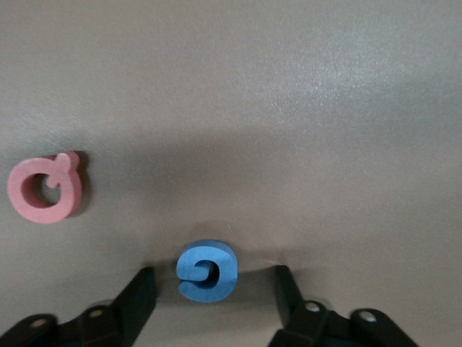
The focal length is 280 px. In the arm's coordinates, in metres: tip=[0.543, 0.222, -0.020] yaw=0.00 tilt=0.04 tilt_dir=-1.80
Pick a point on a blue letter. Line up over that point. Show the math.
Blue letter: pixel (208, 270)
Where the gripper would land: (214, 276)
Offset right in the picture ≈ -0.001 m
Offset up in the picture ≈ 0.015 m
Picture right, in the arm's axes = (cos(yaw), sin(yaw)) = (cos(0.00), sin(0.00)) = (1.000, 0.000)
Picture up, in the arm's axes = (-sin(yaw), cos(yaw)) = (0.000, 1.000)
Move = offset right × picture right + offset up × picture up = -0.001 × (1.000, 0.000) + 0.015 × (0.000, 1.000) = (-0.001, 0.015) m
Target = tip + move = (0.543, 0.222) + (-0.001, 0.015) = (0.542, 0.237) m
Distance to move = √((-0.001)² + 0.015²) = 0.015 m
Lined up already (within 0.02 m)? 0.015 < 0.02, so yes
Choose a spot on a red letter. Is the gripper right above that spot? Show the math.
Red letter: pixel (45, 189)
Where the gripper would land: (214, 276)
Offset right in the picture ≈ -0.083 m
Offset up in the picture ≈ 0.056 m
Picture right, in the arm's axes = (cos(yaw), sin(yaw)) = (cos(0.00), sin(0.00)) = (1.000, 0.000)
Picture up, in the arm's axes = (-sin(yaw), cos(yaw)) = (0.000, 1.000)
Move = offset right × picture right + offset up × picture up = -0.083 × (1.000, 0.000) + 0.056 × (0.000, 1.000) = (-0.083, 0.056) m
Target = tip + move = (0.543, 0.222) + (-0.083, 0.056) = (0.460, 0.278) m
Distance to move = √((-0.083)² + 0.056²) = 0.100 m
Lined up (within 0.02 m)? 0.100 ≥ 0.02, so no
